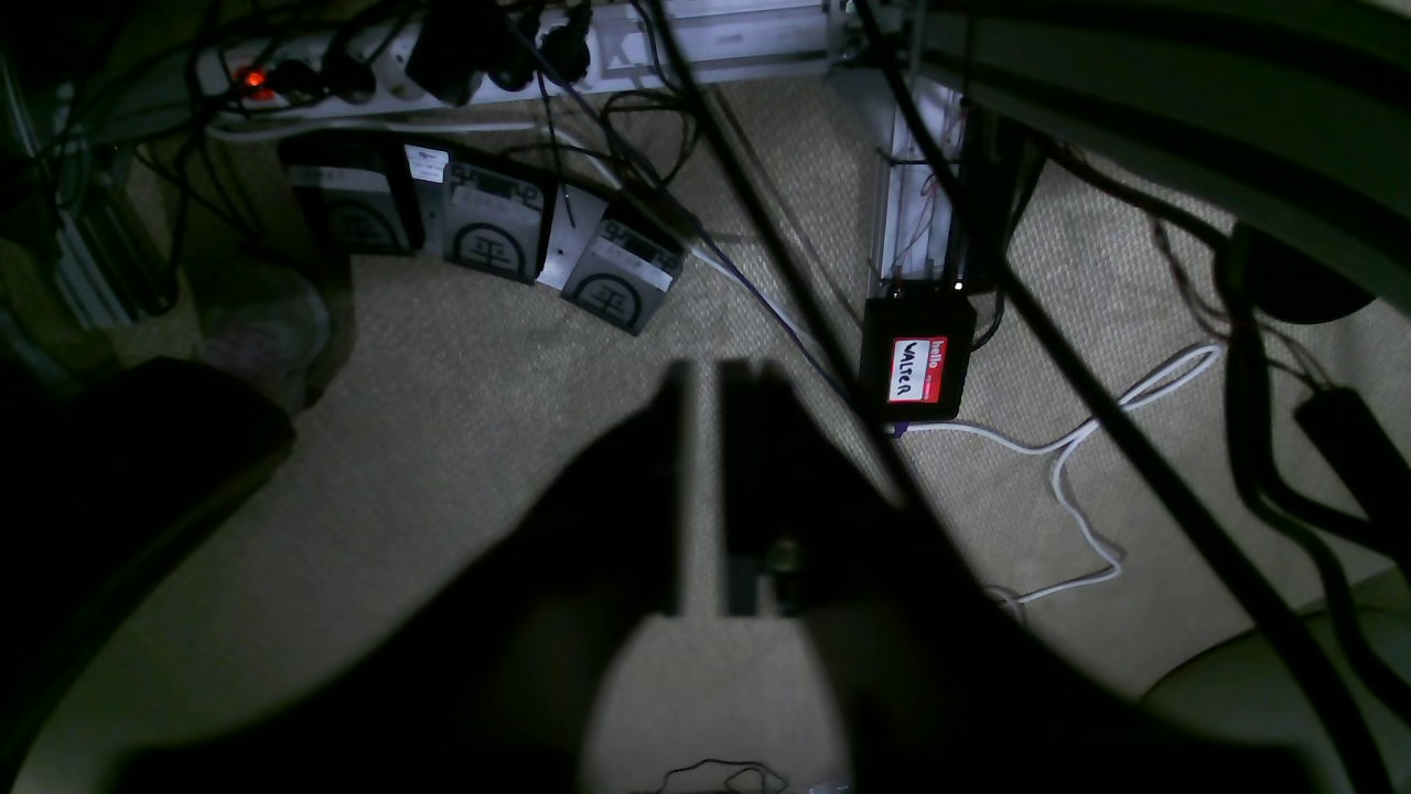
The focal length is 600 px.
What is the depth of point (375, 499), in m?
0.824
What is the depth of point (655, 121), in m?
0.524
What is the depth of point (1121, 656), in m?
1.051
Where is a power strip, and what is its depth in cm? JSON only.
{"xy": [392, 78], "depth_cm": 42.0}
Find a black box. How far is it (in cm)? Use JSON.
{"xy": [919, 355], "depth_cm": 58.5}
